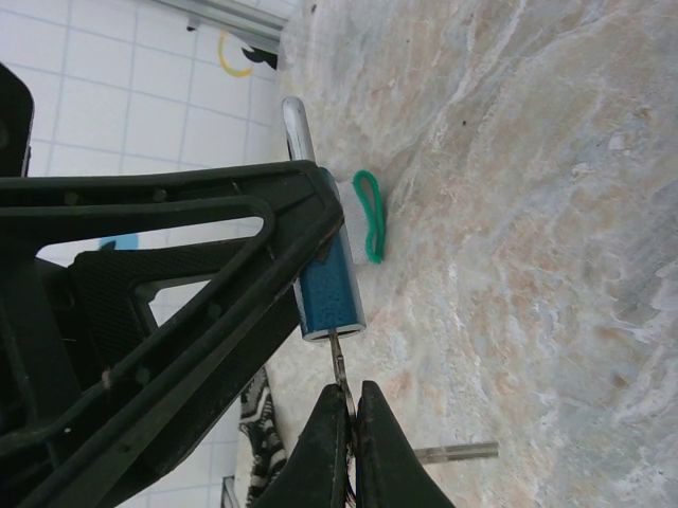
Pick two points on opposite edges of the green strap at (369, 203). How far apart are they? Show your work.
Actual size ≈ 6.6 cm
Edges: (363, 169), (381, 261)
Apparent size = √((381 - 363)² + (261 - 169)²) = 94 px
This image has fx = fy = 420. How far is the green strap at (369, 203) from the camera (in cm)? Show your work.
Depth = focal length × actual size / apparent size = 420 × 6.6 / 94 = 29.5 cm
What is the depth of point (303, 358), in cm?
41.8
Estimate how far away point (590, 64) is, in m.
0.170
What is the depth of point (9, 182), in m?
0.073
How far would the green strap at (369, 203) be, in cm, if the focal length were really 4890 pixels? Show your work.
Depth = focal length × actual size / apparent size = 4890 × 6.6 / 94 = 343.3 cm
